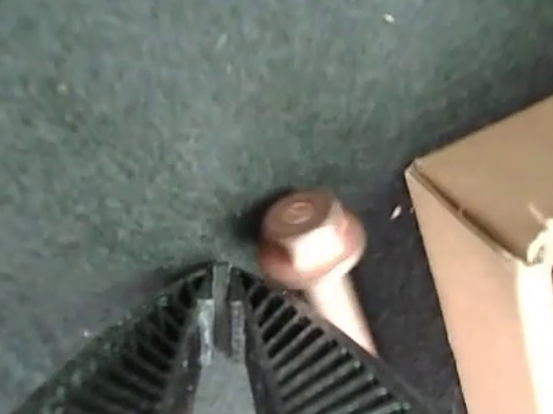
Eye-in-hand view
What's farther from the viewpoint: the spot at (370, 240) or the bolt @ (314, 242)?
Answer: The spot at (370, 240).
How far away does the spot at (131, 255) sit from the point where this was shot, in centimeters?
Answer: 13.5 cm.
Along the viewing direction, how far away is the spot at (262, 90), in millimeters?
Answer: 128 mm.
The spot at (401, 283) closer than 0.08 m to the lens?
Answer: No.
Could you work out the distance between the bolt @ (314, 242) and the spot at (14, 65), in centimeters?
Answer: 6.6 cm.
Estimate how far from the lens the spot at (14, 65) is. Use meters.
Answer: 0.112 m.
